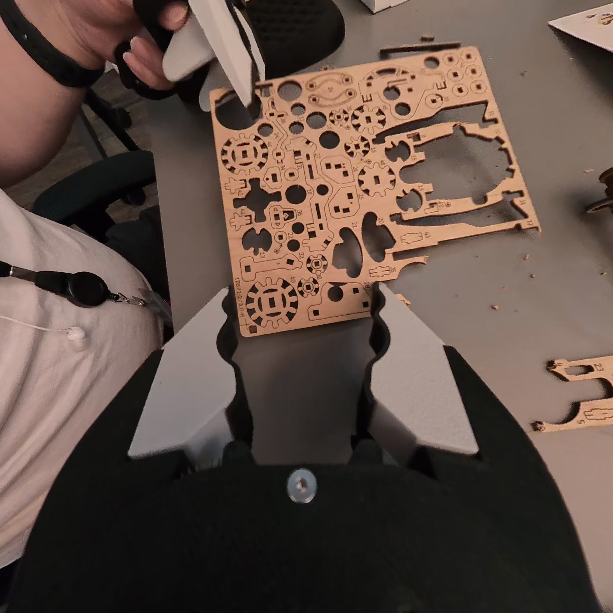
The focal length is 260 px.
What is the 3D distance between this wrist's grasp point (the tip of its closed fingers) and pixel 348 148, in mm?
93

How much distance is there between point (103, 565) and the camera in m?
0.041

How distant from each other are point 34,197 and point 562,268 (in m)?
2.219

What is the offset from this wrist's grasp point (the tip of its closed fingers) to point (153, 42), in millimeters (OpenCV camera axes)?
(-119, -194, 49)

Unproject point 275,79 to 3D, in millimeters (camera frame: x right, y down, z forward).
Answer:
(-20, -148, 168)

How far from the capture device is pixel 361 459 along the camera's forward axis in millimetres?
58

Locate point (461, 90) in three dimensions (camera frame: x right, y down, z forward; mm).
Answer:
(103, -143, 170)

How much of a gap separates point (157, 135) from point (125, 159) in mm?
236

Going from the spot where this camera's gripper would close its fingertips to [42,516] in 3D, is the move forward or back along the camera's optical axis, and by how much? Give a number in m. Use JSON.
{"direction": "back", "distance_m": 0.104}

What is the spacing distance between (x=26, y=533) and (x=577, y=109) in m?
0.538

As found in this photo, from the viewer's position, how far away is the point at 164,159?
24.1 cm

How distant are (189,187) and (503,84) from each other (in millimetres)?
265

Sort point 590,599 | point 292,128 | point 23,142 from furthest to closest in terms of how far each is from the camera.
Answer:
point 23,142 > point 292,128 > point 590,599

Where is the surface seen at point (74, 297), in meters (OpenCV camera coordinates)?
(-0.186, -0.007, 0.206)

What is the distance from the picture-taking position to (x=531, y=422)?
0.122 m

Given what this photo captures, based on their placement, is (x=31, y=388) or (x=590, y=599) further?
(x=31, y=388)

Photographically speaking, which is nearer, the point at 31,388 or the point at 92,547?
the point at 92,547

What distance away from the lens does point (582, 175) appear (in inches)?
6.41

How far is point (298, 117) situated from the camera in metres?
0.165

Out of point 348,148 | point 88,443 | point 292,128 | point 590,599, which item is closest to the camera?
point 590,599

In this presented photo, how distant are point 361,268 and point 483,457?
0.362 ft

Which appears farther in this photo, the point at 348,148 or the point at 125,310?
the point at 125,310

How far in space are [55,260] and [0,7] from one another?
21.9 centimetres

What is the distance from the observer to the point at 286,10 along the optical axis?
0.262 m

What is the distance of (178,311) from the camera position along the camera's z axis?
6.99 inches

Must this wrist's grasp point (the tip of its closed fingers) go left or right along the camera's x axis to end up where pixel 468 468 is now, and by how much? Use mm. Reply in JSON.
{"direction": "right", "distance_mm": 37}

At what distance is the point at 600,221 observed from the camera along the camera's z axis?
0.493 ft
